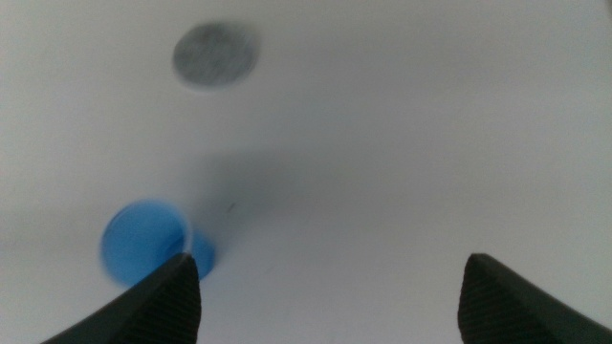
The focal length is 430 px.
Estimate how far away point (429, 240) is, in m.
0.353
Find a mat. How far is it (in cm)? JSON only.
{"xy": [215, 54], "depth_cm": 46.1}
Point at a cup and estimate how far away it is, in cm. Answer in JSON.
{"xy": [148, 242], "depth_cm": 35.6}
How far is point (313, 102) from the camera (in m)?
0.423
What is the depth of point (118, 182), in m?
0.422
